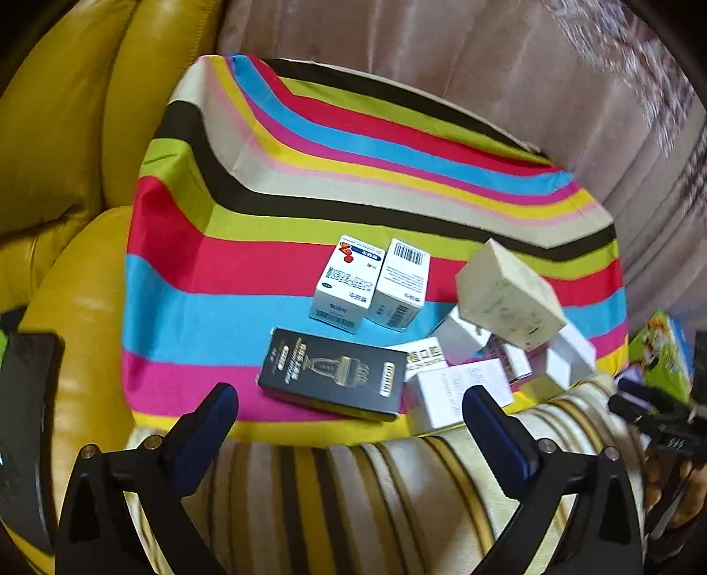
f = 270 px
<question>How much farther from the viewer is the spot at (452,151) than the spot at (396,169)?</question>
<answer>Looks like 8.6 cm.</answer>
<question>Which is further off, the spot at (332,263) or the spot at (396,161)?</question>
<answer>The spot at (396,161) is more distant.</answer>
<question>Compute the depth of the spot at (354,518) in camera coordinates.</question>
<answer>Maybe 9.6 cm.</answer>
<question>Okay, the spot at (532,424) versus the spot at (519,101): which one's closer to the camera?</question>
<answer>Pretty sure it's the spot at (532,424).</answer>
<question>So how far is the spot at (452,151) from the spot at (332,263)?</question>
<answer>Around 51.3 cm.</answer>
